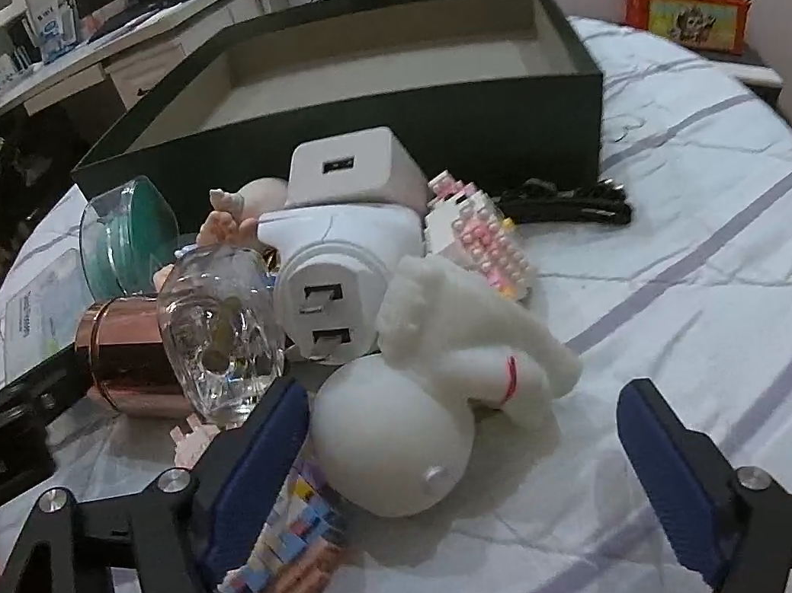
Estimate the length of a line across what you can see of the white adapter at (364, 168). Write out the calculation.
Actual span ≈ 4.8 cm
Opposite edges: (291, 163), (421, 172)
Span in the image = √((421 - 291)² + (172 - 163)²) = 130 px
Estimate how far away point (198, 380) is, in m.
0.12
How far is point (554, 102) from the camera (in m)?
0.18
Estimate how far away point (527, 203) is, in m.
0.20
